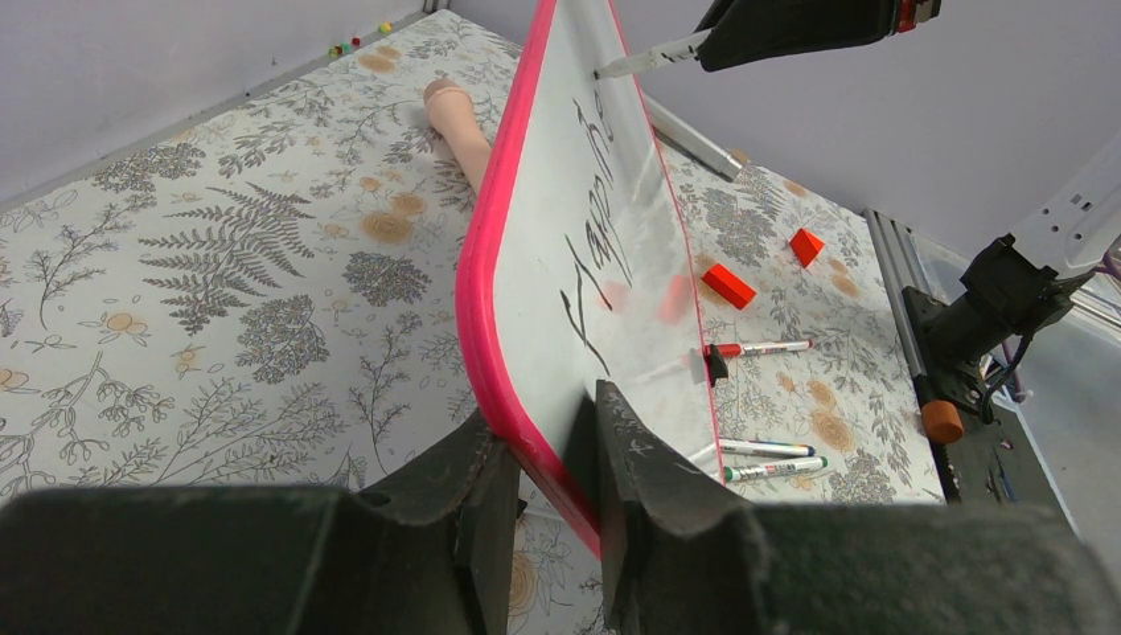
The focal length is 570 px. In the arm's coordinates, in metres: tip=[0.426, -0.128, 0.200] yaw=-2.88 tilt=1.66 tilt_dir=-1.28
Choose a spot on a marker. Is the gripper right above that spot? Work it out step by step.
Marker: at (784, 468)
Going straight down, the gripper lands at: (554, 395)
Gap right in the picture: about 0.242 m
Gap up in the picture: about 0.134 m (measured parallel to the ground, though from here the point appears below the landing spot)
Picture right, in the arm's axes = (cos(yaw), sin(yaw)) = (cos(-2.88), sin(-2.88)) = (-0.966, -0.259)
Picture up, in the arm's axes = (-sin(yaw), cos(yaw)) = (0.259, -0.966)
Move = gap right * picture right + gap up * picture up = 0.242 * (-0.966, -0.259) + 0.134 * (0.259, -0.966) = (-0.199, -0.192) m
Goal = tip + move = (0.426, -0.128) + (-0.199, -0.192) = (0.227, -0.320) m
Length of the move = sqrt((-0.199)^2 + (-0.192)^2) = 0.277 m
Lined up (within 0.02 m)? 0.277 >= 0.02, so no
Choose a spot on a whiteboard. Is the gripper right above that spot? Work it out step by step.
Whiteboard: at (578, 314)
Going straight down, the gripper lands at: (554, 395)
Gap right in the picture: about 0.002 m
Gap up in the picture: about 0.019 m
Picture right, in the arm's axes = (cos(yaw), sin(yaw)) = (cos(-2.88), sin(-2.88)) = (-0.966, -0.259)
Picture up, in the arm's axes = (-sin(yaw), cos(yaw)) = (0.259, -0.966)
Move = gap right * picture right + gap up * picture up = 0.002 * (-0.966, -0.259) + 0.019 * (0.259, -0.966) = (0.003, -0.019) m
Goal = tip + move = (0.426, -0.128) + (0.003, -0.019) = (0.429, -0.147) m
Length of the move = sqrt(0.003^2 + (-0.019)^2) = 0.019 m
Lined up (within 0.02 m)? 0.019 < 0.02, so yes
